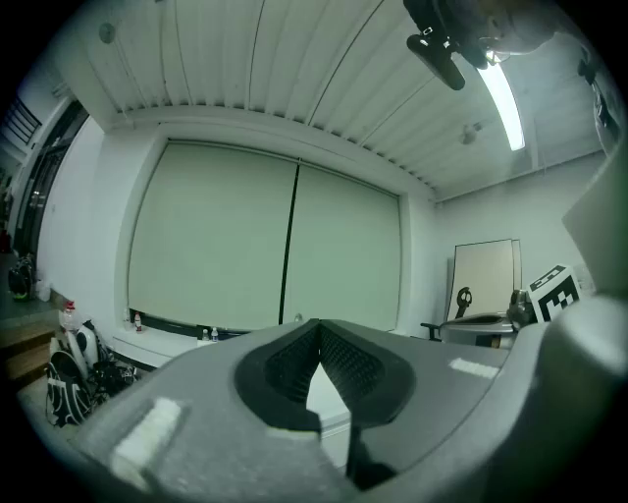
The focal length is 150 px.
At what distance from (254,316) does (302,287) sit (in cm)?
56.8

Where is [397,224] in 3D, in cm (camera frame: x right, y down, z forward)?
(133.7, -38.4, 218.9)

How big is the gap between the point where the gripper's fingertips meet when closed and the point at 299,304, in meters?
1.48

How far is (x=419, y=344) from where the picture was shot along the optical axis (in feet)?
0.21

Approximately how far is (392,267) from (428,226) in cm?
113.9

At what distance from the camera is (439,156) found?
1535 millimetres

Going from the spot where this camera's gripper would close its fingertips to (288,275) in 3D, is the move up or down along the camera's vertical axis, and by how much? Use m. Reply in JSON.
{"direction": "down", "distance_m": 0.225}

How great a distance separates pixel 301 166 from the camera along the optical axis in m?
1.67

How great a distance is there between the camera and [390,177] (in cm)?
192.0

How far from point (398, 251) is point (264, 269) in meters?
1.95

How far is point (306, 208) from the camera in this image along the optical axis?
163.0 centimetres

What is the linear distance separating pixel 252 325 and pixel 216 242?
883 mm

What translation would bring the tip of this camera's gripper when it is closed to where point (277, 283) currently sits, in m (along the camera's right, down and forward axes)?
(-0.384, 0.298, 1.320)

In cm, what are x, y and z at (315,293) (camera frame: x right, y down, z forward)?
(0.6, 48.7, 155.8)

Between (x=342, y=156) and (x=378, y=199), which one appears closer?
(x=342, y=156)

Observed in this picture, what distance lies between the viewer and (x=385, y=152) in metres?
1.77

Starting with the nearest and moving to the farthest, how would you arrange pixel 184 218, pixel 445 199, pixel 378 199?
pixel 184 218 → pixel 378 199 → pixel 445 199

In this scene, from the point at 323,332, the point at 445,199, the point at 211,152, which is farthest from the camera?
the point at 445,199

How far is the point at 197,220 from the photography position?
120.4 cm

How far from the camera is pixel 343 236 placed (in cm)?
176.7

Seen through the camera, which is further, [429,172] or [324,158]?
[429,172]

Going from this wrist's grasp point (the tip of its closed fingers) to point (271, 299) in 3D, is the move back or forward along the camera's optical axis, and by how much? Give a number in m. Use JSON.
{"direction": "forward", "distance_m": 1.281}

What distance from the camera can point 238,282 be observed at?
1299 millimetres

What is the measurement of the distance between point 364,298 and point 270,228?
1.41m

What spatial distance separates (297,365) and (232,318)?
152.2 cm

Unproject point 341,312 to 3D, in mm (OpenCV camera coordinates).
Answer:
(319, 764, 1649)

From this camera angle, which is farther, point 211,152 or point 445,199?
point 445,199
